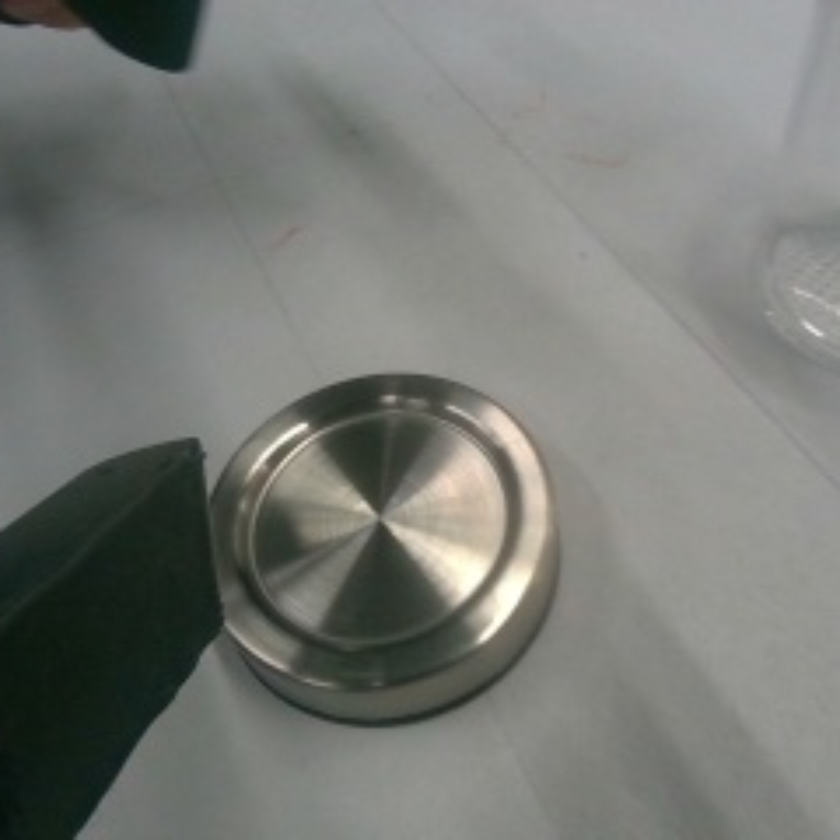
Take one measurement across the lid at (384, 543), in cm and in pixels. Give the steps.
Real size ≈ 7.4 cm
Edge pixels: (364, 376), (407, 720)
Size in pixels = √((407 - 364)² + (720 - 376)²) = 347 px
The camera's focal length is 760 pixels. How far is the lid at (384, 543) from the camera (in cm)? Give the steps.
Distance from the camera = focal length × real size / size in pixels = 760 × 7.4 / 347 = 16.2 cm
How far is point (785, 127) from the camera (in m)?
0.258
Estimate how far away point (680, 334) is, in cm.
20.4
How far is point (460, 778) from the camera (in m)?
0.141
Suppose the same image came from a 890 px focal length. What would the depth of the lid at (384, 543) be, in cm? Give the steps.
Distance from the camera = focal length × real size / size in pixels = 890 × 7.4 / 347 = 19.0 cm
